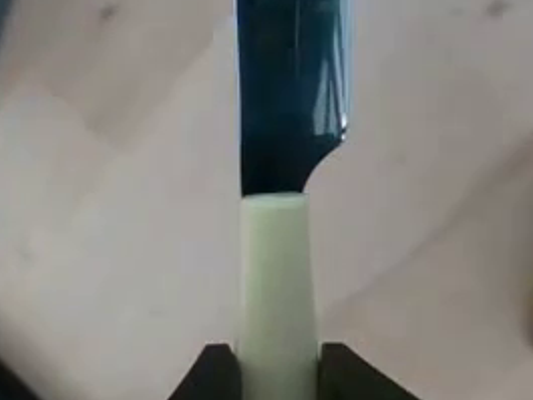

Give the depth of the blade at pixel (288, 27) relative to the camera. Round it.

9 centimetres

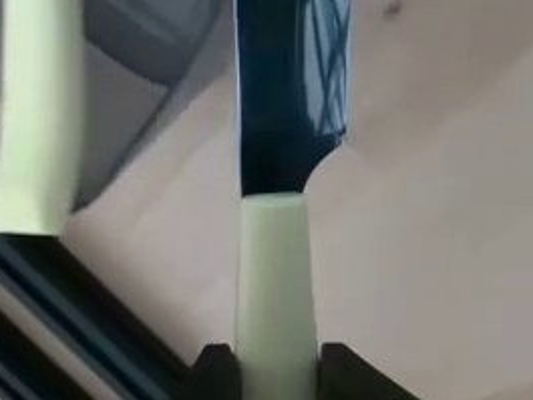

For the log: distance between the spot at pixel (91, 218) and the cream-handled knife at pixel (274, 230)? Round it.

17 centimetres

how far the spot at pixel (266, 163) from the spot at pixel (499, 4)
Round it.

11 centimetres

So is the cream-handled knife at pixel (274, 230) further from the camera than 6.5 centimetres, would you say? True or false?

true

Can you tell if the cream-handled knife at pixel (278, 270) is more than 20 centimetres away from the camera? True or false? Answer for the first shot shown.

false

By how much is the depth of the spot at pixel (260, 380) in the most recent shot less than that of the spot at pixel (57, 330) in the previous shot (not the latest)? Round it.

17 centimetres

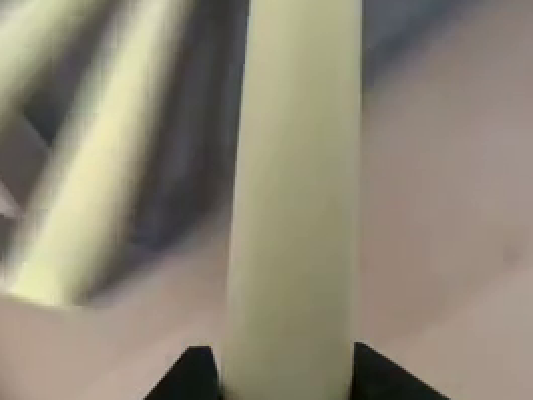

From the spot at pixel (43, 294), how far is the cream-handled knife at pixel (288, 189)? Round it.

9 centimetres

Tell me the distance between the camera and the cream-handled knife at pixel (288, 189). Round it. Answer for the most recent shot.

9 centimetres

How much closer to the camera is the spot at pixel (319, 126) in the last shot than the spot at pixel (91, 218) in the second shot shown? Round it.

16 centimetres

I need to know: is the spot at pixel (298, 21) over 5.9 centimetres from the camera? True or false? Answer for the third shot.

true

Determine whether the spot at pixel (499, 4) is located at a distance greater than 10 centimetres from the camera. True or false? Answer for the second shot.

true

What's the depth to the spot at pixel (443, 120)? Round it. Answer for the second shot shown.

20 centimetres

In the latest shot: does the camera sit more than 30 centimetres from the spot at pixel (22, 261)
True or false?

false

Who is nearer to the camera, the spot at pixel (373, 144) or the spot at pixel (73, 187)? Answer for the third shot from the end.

the spot at pixel (373, 144)

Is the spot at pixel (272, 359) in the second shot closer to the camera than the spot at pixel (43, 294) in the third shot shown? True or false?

true

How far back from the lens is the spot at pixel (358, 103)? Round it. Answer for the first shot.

20 centimetres

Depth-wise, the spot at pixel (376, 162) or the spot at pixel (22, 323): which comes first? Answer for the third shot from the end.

the spot at pixel (376, 162)

